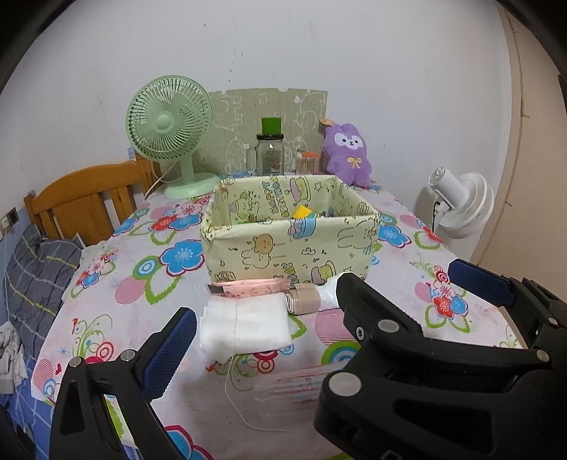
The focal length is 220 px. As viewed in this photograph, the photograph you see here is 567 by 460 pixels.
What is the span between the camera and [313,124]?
0.611 m

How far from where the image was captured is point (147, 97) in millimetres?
317

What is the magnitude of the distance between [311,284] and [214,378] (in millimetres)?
147

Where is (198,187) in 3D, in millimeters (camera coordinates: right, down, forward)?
(-231, -161, 532)

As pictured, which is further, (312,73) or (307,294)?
(312,73)

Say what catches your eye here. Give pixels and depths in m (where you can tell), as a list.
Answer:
- tan roll (301, 300): 0.226 m
- table (389, 293)
- pink packet (247, 287): 0.229 m
- pale yellow fabric box (291, 247): 0.224 m

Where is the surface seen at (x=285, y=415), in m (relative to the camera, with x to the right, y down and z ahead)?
(-0.001, 0.143, 0.145)

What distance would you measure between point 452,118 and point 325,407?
1.046 metres

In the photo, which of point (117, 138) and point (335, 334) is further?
point (117, 138)

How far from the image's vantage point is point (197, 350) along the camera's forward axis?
0.640 feet

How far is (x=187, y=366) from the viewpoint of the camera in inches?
7.03

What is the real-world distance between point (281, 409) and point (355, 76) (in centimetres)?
81.3

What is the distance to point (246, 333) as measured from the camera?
0.190 meters

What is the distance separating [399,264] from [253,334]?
9.65 inches

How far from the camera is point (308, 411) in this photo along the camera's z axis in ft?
0.487

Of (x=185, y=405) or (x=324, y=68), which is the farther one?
(x=324, y=68)

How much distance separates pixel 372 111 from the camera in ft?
1.932

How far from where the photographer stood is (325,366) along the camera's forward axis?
0.182 meters
